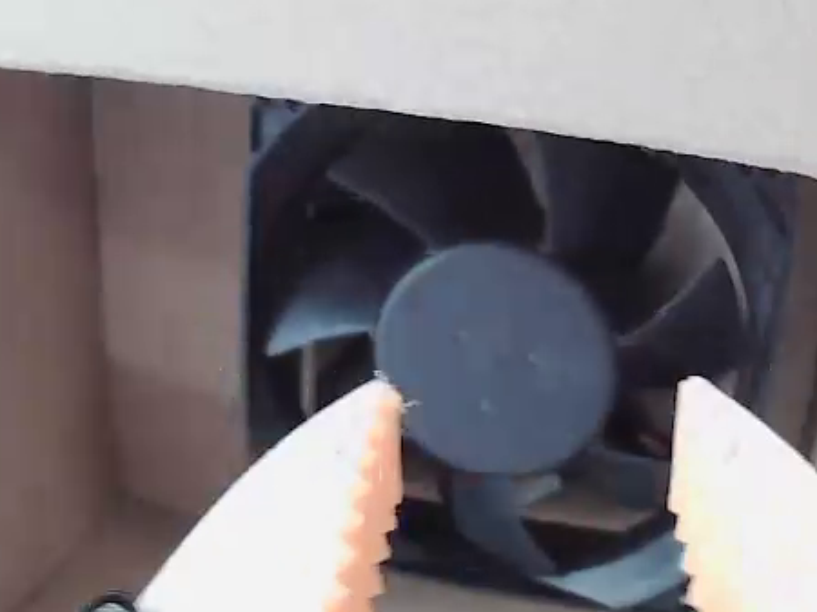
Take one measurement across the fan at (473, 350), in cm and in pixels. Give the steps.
True size ≈ 10.3 cm
Opposite edges: (246, 311), (754, 400)
Size in pixels = sqrt((754 - 246)^2 + (400 - 311)^2) = 516 px
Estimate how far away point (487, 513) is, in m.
0.21
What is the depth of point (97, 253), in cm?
21.7
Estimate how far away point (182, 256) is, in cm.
21.4
